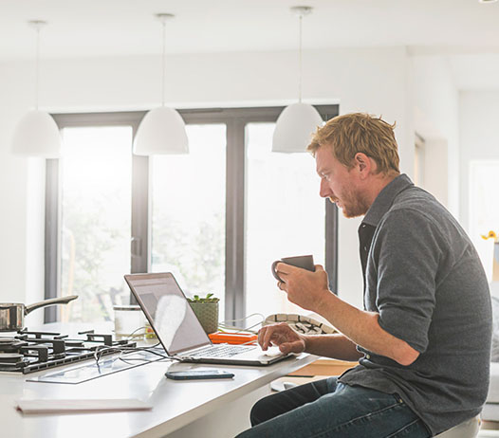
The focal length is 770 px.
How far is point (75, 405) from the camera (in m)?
1.40
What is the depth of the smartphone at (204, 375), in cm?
177.1
